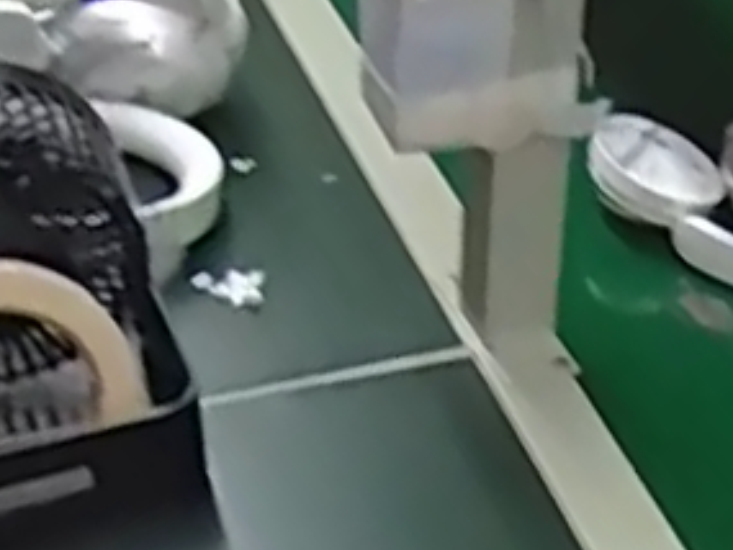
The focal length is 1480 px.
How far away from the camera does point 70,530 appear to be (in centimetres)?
61.6

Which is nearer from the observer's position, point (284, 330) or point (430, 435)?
point (430, 435)

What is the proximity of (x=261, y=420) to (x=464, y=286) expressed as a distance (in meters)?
0.125

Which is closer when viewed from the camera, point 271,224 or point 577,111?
point 577,111

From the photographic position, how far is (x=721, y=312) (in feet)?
2.533

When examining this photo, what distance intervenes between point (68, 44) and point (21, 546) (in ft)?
1.110

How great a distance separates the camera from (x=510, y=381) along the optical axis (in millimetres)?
712

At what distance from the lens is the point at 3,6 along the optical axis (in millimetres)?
813

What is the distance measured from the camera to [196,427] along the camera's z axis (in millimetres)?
633

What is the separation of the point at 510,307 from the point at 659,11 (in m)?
0.504

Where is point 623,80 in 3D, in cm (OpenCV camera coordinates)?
(20.3, -15.3, 116.4)

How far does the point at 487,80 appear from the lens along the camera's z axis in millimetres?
645

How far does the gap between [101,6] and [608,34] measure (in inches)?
17.48

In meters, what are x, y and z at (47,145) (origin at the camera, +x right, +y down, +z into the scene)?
(-0.130, -0.053, 0.651)

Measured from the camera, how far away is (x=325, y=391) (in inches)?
27.63

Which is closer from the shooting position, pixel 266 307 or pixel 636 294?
pixel 266 307

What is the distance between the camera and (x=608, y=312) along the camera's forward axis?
877 mm

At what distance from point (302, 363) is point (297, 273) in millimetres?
81

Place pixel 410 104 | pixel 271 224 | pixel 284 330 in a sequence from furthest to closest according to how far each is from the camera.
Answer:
pixel 271 224 > pixel 284 330 > pixel 410 104

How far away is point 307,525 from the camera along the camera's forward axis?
2.048 feet

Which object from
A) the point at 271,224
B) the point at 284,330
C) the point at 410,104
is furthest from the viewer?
the point at 271,224

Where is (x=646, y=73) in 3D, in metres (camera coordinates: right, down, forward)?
(0.221, -0.159, 1.161)

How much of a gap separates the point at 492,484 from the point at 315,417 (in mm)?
96
